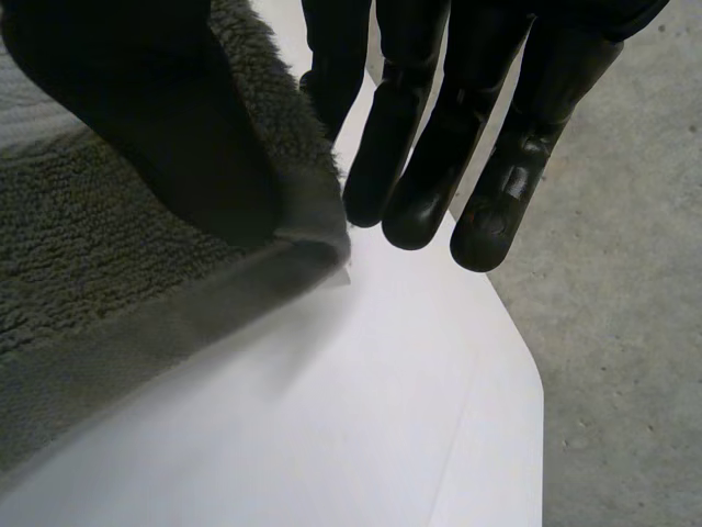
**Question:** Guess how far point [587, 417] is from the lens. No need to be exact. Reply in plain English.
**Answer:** Somewhere near 54 centimeters.

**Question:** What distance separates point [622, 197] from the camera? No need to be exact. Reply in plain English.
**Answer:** 46 centimeters or so.

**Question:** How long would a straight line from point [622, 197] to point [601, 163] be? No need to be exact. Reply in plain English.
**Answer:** It comes to 4 centimeters.

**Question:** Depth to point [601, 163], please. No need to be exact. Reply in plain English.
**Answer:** Maybe 46 centimeters.

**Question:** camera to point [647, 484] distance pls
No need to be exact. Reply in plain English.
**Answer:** It's roughly 53 centimeters from the lens.

